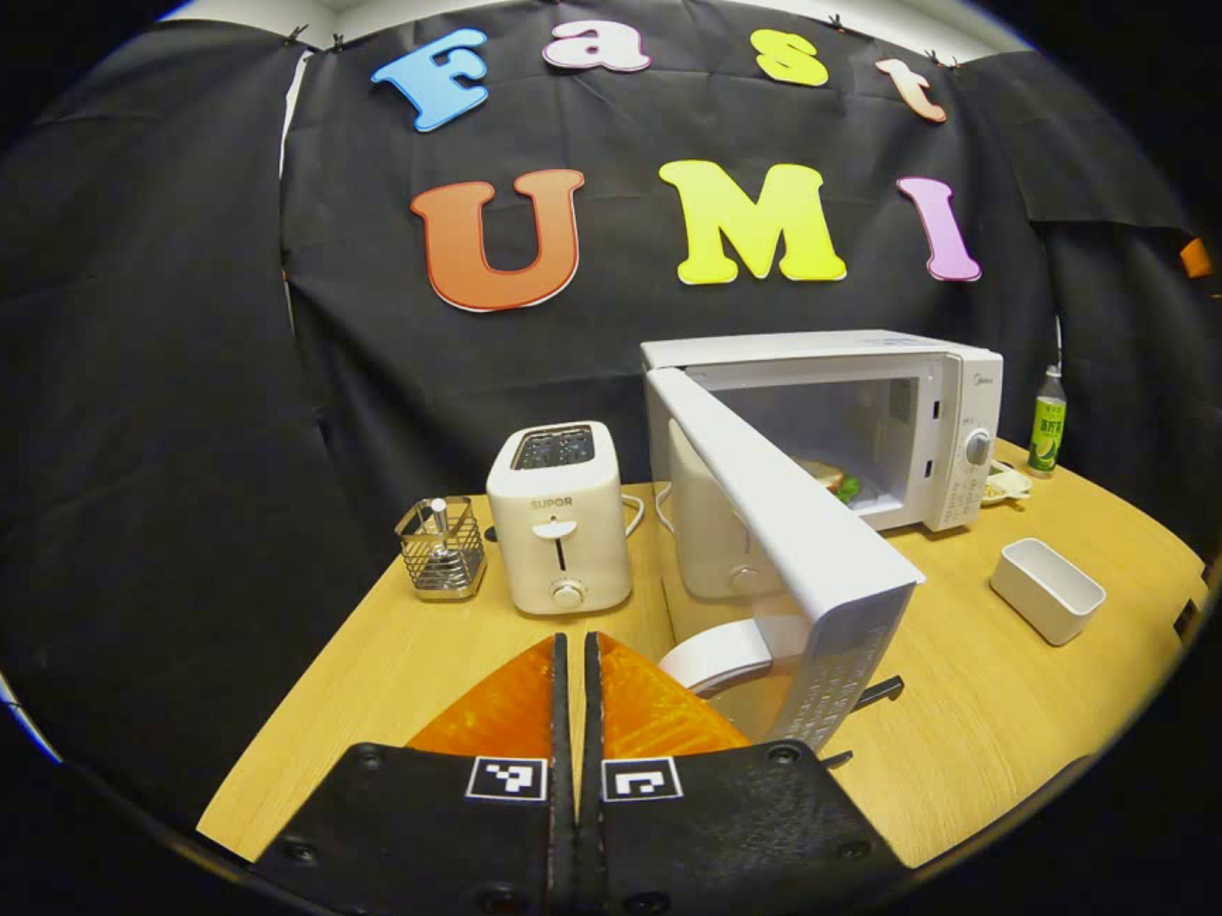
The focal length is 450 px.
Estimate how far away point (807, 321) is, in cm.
74.1
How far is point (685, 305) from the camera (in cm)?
72.9
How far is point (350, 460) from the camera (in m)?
0.73
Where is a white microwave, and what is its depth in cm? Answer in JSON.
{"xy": [872, 402], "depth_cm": 47.9}
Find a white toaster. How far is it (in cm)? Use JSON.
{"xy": [553, 480], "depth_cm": 36.5}
